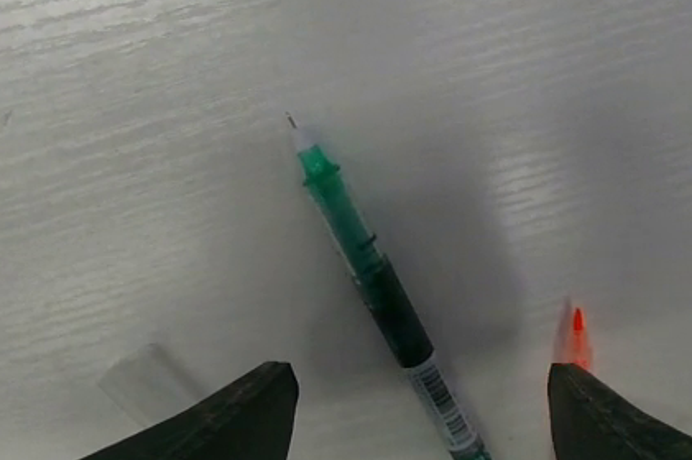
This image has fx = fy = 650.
In the camera view, does sliding the orange pen seen at column 571, row 342 away from the green pen seen at column 395, row 316 mean moving it left or right?
=> Right.
Is the list [the green pen seen at column 395, row 316, the orange pen seen at column 571, row 342] already sorted by image x from largest to smallest, with x growing rightward?
=> No.
